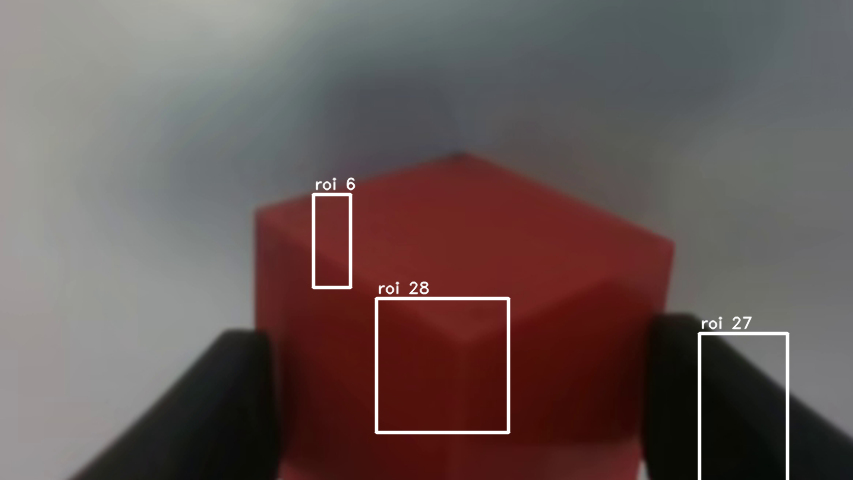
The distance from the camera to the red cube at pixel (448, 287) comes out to 10.8 cm.
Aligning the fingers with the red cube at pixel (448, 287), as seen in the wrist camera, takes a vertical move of 1.6 cm up.
